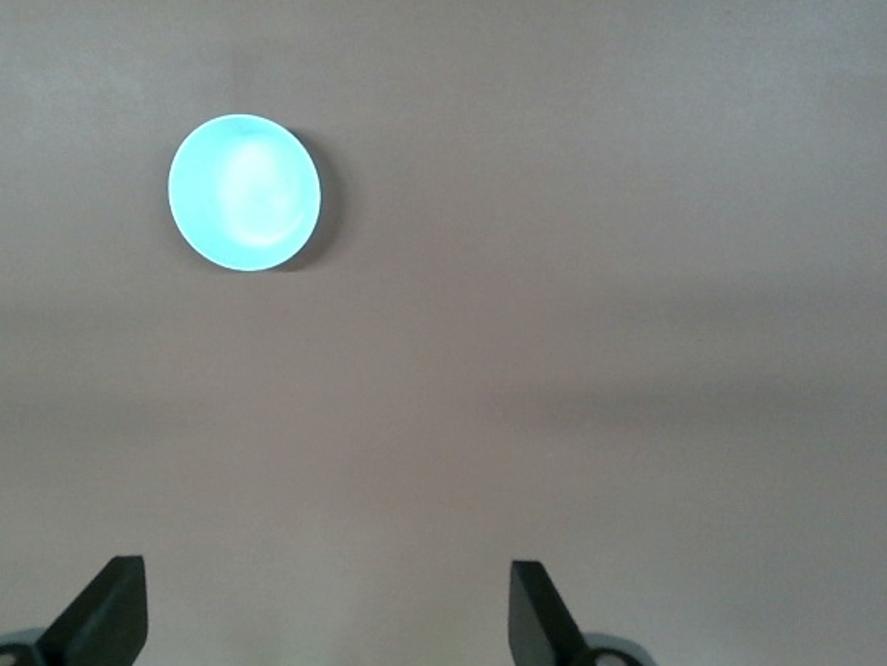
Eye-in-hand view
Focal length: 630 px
Compute the left/right, up/down and forward/back components of the move to the light blue bowl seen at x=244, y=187, in the hand frame. Answer in cm.
Answer:
left: 9.6 centimeters / up: 15.1 centimeters / forward: 38.3 centimeters
